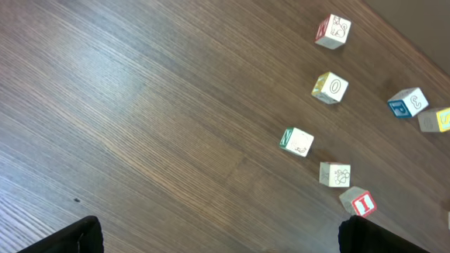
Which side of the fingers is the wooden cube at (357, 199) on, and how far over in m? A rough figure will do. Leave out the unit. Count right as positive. 0.18
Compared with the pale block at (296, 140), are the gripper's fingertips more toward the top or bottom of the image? bottom
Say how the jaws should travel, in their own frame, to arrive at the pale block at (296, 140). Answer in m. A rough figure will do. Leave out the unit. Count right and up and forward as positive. 0.09, -0.07, 0.22
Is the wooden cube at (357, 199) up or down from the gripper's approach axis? down
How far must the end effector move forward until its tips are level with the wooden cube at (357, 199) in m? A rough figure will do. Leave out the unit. 0.20
